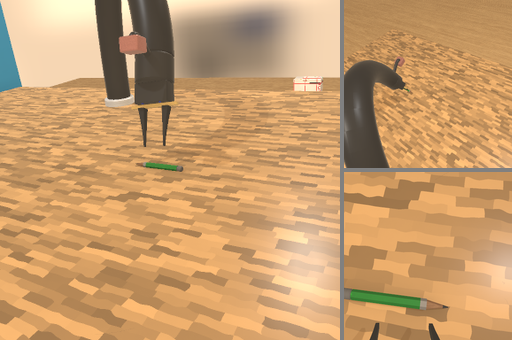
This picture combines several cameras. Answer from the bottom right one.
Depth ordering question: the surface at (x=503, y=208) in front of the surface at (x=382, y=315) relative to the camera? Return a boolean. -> False
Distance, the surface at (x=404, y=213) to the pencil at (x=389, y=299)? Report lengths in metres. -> About 0.086 metres.
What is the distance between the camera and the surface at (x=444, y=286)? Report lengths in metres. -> About 0.195 metres.
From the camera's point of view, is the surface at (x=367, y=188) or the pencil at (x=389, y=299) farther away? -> The surface at (x=367, y=188).
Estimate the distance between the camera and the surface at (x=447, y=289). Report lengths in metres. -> About 0.195 metres.
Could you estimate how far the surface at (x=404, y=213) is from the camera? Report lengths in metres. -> About 0.210 metres.
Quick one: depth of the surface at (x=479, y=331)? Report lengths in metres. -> About 0.188 metres.
